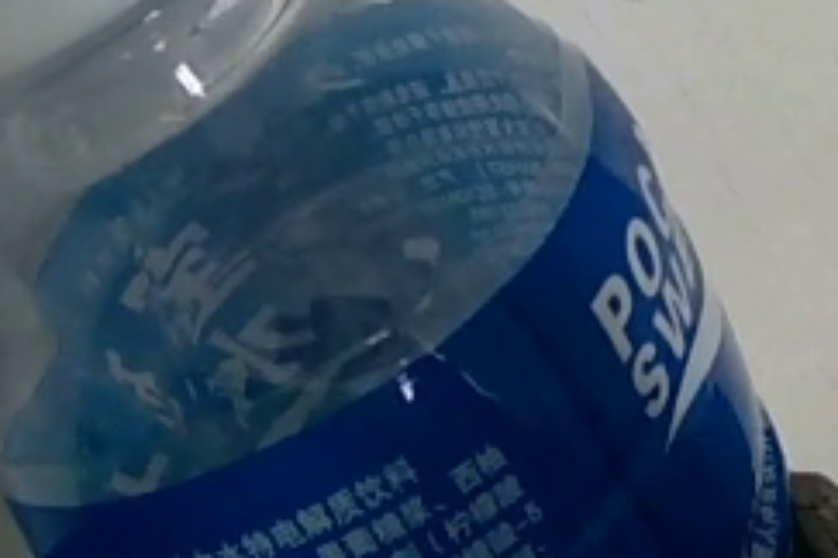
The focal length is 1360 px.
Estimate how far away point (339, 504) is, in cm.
8.1
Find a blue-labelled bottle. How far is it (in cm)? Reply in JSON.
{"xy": [384, 439], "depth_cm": 8.1}
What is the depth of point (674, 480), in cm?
9.4
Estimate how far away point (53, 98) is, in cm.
8.9
